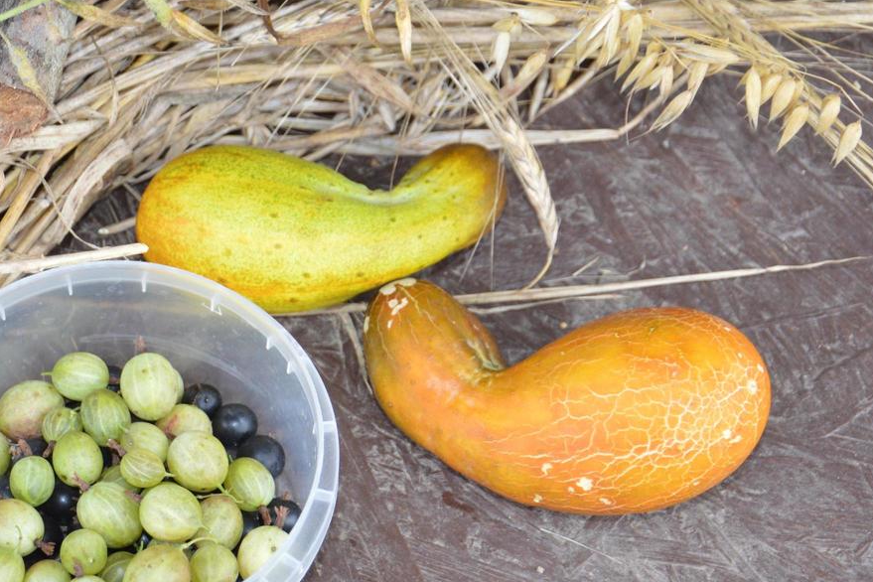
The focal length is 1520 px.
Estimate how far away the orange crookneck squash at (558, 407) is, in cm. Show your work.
Endpoints: (364, 367), (771, 410)
True size ≈ 11.5 cm
Size in pixels = √((771 − 364)² + (410 − 367)²) = 409 px
Depth = focal length × true size / size in pixels = 1520 × 11.5 / 409 = 42.7 cm
